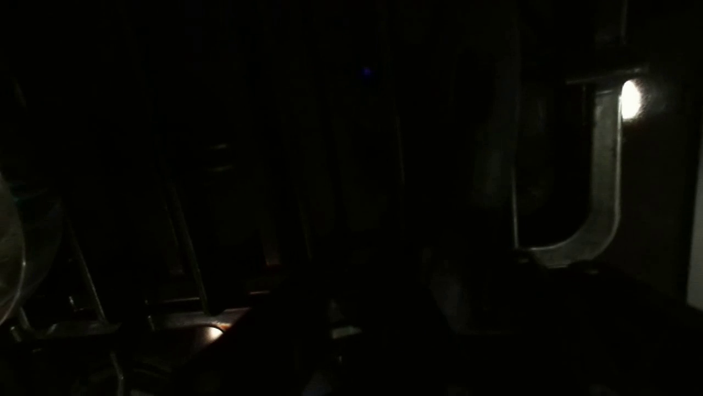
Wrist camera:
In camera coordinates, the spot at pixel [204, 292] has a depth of 22.7 centimetres.
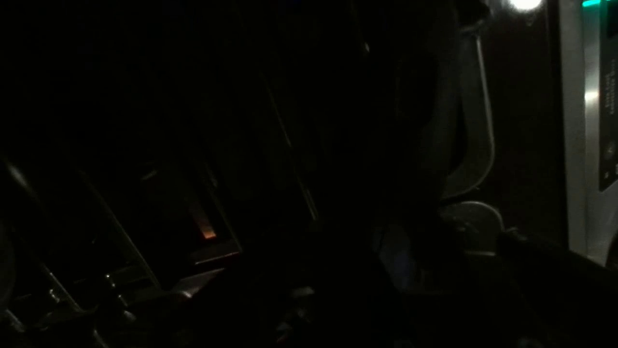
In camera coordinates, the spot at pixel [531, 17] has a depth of 20.1 centimetres.
